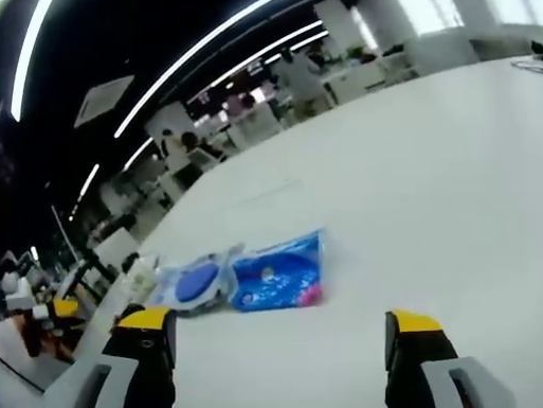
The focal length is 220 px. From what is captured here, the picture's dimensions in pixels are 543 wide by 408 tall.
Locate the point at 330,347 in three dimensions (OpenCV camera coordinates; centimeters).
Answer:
(5.3, 12.9, 16.8)

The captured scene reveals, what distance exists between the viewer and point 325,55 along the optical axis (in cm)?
444.3

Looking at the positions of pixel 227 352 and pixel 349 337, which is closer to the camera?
pixel 349 337

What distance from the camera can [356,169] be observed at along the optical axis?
15.62 inches

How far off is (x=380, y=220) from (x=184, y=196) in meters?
1.001

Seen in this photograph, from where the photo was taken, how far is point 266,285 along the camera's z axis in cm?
26.9

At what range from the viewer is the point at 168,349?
0.239 ft

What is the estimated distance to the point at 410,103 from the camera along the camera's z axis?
1.709 ft

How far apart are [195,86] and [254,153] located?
4.559m

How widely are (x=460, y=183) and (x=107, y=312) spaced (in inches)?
34.37

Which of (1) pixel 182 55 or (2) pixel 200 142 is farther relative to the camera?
(1) pixel 182 55

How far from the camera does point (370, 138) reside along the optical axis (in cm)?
47.2

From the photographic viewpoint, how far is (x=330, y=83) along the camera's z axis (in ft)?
8.659

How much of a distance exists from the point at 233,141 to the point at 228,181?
3124 millimetres

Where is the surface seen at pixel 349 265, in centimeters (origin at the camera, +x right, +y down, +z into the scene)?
(8.8, 6.9, 23.5)

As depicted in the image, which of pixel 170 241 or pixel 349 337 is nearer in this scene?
pixel 349 337

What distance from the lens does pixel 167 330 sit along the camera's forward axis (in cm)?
8.2
